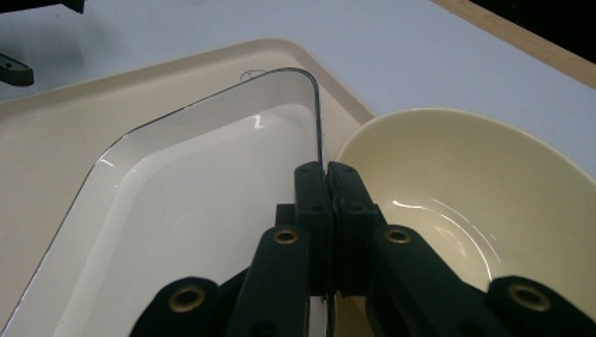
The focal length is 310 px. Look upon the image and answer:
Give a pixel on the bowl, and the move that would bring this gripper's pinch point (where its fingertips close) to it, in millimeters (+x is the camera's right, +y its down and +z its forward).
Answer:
(456, 184), offset (83, 3, 65)

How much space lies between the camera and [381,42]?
325 mm

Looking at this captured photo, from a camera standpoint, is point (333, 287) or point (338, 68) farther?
point (338, 68)

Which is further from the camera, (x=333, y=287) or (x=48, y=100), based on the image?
(x=48, y=100)

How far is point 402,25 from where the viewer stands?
1.153 feet

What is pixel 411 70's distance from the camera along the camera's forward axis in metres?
0.296

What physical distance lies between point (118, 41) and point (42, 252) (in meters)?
0.225

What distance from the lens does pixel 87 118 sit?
0.232 m

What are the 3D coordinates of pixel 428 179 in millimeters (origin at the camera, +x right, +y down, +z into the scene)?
(78, 6, 182)

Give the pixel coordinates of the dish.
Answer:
(212,190)

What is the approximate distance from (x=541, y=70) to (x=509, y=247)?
24.3 cm

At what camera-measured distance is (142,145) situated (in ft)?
0.701

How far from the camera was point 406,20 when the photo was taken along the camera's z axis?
36.0 cm

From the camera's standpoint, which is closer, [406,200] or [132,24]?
[406,200]

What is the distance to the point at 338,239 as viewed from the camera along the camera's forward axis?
8.0 centimetres

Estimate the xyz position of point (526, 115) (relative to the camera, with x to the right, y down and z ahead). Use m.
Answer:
(0.198, -0.046, 0.263)

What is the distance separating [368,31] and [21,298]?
359mm

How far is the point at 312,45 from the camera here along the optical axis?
0.318m

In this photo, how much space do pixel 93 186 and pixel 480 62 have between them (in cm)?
35.9
